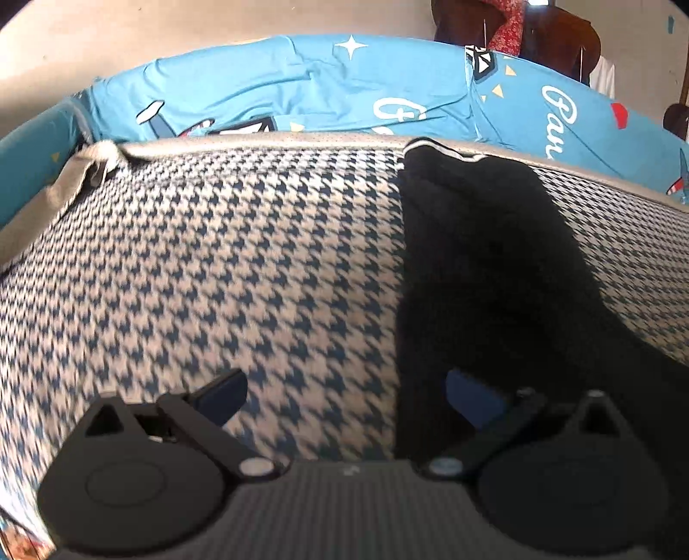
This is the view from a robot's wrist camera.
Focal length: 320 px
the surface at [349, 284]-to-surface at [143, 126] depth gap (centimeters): 15.4
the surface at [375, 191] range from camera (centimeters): 34.0
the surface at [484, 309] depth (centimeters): 22.9
